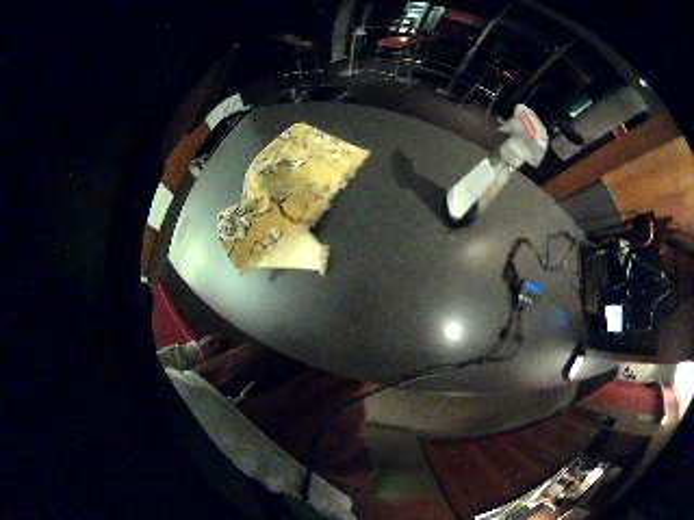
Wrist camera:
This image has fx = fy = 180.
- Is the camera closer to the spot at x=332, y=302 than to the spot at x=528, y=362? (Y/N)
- Y
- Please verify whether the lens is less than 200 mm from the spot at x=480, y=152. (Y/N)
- N
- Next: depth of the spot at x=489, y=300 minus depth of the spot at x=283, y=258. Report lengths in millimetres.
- 73 mm
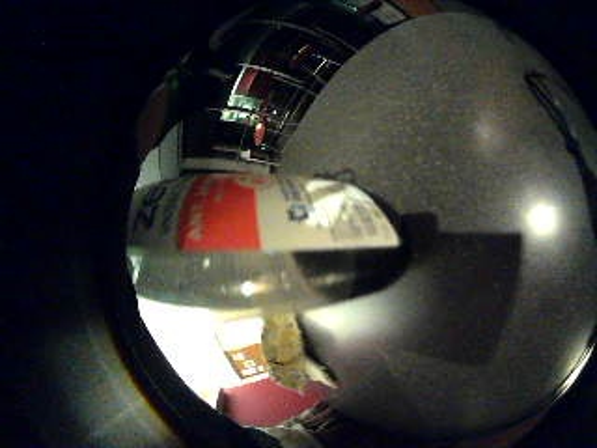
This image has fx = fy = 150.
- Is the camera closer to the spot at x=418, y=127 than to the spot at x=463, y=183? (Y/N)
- N
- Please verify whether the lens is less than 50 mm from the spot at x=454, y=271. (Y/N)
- N
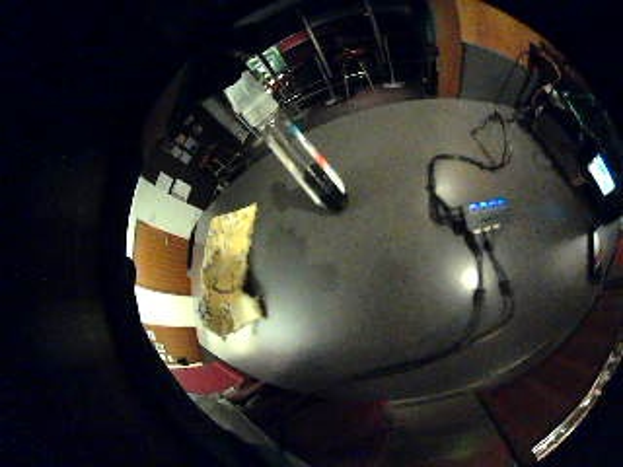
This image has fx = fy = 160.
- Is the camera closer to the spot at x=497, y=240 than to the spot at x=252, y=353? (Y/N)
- Y
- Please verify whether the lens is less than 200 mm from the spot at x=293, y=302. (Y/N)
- N
